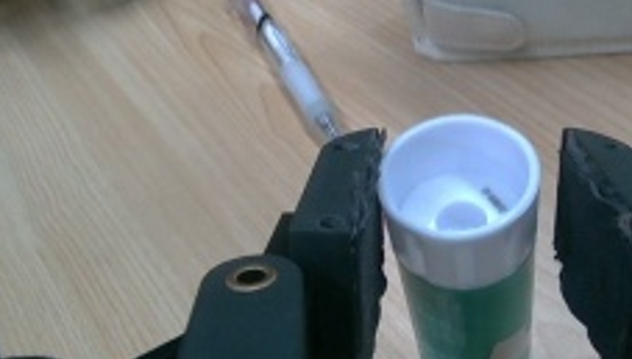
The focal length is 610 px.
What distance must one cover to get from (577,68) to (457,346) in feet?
0.580

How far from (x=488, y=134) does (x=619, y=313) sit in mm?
33

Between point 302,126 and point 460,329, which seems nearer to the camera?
point 460,329

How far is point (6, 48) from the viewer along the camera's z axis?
0.345 m

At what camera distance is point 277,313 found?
0.065m

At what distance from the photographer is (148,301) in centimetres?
21.2

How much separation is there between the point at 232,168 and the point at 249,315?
0.181 metres

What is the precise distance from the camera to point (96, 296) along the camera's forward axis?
219 mm

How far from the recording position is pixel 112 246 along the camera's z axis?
0.233 meters

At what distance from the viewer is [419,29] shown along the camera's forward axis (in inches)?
9.82

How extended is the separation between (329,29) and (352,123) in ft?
0.224

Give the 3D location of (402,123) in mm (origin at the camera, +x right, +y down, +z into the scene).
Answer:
(35, -22, 237)

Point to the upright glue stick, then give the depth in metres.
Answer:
(463,279), 0.085 metres

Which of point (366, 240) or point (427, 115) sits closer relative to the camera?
point (366, 240)

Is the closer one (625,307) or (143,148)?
(625,307)

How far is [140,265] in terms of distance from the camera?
223mm

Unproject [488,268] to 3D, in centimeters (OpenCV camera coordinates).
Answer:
(2.4, 1.3, 8.3)

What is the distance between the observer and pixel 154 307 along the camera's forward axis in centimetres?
21.0
